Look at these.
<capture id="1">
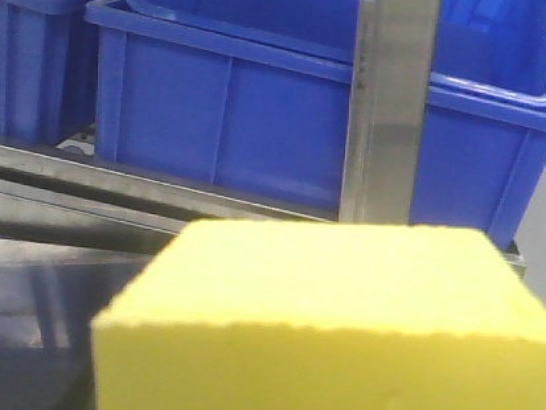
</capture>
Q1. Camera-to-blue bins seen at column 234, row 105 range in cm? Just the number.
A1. 64.1

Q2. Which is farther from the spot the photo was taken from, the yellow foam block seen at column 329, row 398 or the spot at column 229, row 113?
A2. spot at column 229, row 113

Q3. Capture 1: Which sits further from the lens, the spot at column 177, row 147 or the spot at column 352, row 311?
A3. spot at column 177, row 147

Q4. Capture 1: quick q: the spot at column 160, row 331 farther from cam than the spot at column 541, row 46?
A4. No

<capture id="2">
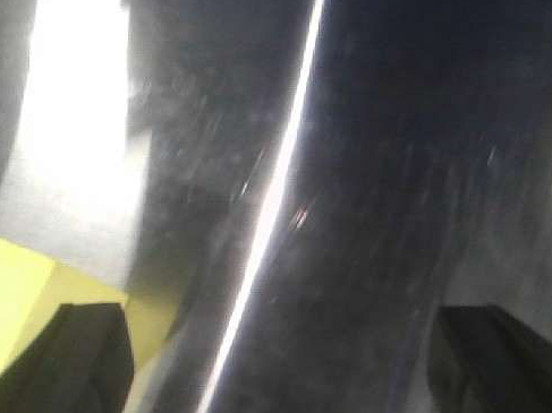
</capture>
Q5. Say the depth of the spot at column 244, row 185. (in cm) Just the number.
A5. 26.9

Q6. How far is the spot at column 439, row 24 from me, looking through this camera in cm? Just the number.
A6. 28.8

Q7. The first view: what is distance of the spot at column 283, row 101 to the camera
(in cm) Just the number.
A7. 63.2

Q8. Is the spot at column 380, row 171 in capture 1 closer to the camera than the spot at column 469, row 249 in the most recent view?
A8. No

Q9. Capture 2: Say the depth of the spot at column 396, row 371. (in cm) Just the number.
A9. 23.2

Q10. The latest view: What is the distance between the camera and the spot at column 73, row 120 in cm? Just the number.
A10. 29.8

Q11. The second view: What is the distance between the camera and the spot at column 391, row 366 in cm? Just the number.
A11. 23.2

